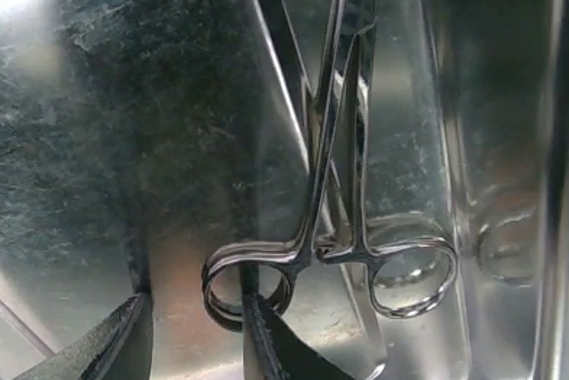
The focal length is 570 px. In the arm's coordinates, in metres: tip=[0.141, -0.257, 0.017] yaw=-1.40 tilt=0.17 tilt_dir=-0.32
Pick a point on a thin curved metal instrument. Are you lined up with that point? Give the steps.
Thin curved metal instrument: at (340, 96)
Going straight down, the gripper lands at: (198, 302)
Gap right in the image ≈ 0.029 m
Gap up in the image ≈ 0.060 m
Image right, in the arm's axes = (cos(yaw), sin(yaw)) = (cos(-1.40), sin(-1.40)) = (0.170, -0.985)
Image up, in the arm's axes = (-sin(yaw), cos(yaw)) = (0.985, 0.170)
Move = gap right * image right + gap up * image up = 0.029 * (0.170, -0.985) + 0.060 * (0.985, 0.170) = (0.064, -0.018) m
Target = tip + move = (0.141, -0.257) + (0.064, -0.018) = (0.205, -0.275) m
Distance to move = sqrt(0.064^2 + (-0.018)^2) = 0.066 m
Lined up (within 0.02 m)? 0.066 >= 0.02, so no
